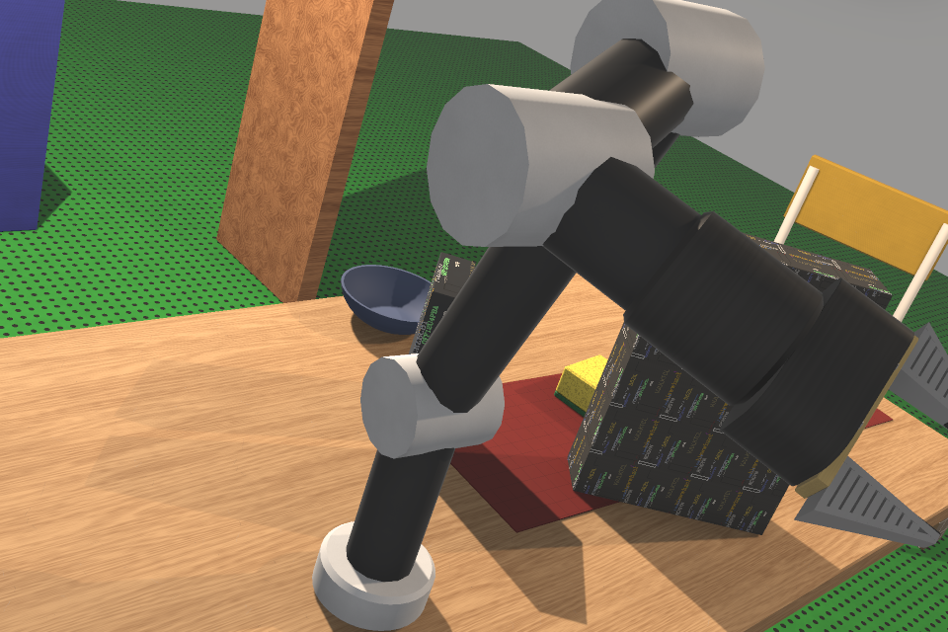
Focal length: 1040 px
Input: Compute the depth of the bowl seen at (385, 297) in camera coordinates. (in feet) Number only.
Output: 4.1
Input: Please tell me the depth of the spot at (191, 197) as seen from the camera. (in feet) Number only.
Output: 11.4
Input: How far off is the spot at (716, 519) from whoever took this picture, in feet? Number only.
Output: 3.4
Input: Let me check the distance from the spot at (716, 519) to the bowl seen at (385, 297). (in feet) Number only.
Output: 1.5
Input: Looking at this photo, is the spot at (676, 251) farther from the camera than the spot at (894, 244)?
Output: Nope.
